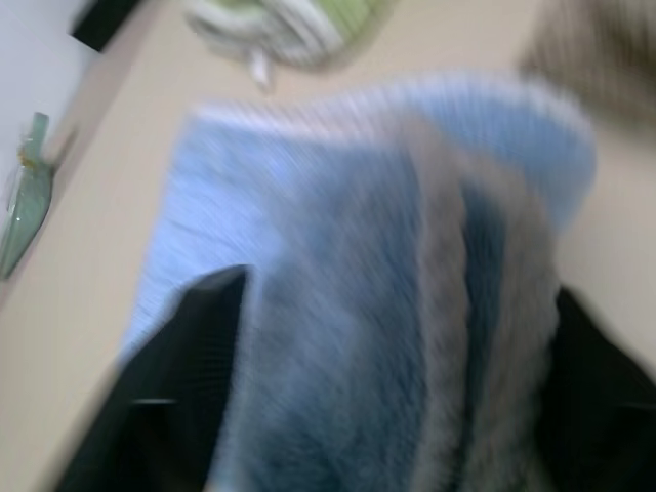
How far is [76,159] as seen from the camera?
1.318 ft

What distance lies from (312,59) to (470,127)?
11.5 centimetres

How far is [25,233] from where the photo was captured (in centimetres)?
44.2

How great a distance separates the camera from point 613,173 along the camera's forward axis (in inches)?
3.47

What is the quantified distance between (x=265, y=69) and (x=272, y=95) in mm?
22

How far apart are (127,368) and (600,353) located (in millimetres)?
77

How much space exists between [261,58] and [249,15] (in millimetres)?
21

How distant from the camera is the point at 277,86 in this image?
199 mm

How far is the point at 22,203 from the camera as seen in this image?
44.9 cm

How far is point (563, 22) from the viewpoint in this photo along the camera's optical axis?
4.02 inches

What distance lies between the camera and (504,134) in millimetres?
90

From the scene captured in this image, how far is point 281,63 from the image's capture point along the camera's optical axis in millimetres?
204

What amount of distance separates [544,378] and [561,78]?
0.073m

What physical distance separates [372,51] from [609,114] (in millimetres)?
94

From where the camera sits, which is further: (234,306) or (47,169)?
(47,169)

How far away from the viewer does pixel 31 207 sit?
450 millimetres

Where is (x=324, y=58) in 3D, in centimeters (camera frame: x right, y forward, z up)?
(0.1, 17.8, 8.3)

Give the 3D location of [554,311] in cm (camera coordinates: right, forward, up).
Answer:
(4.0, 7.0, -1.1)

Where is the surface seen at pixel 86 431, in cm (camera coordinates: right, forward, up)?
(-3.6, 6.1, -2.8)
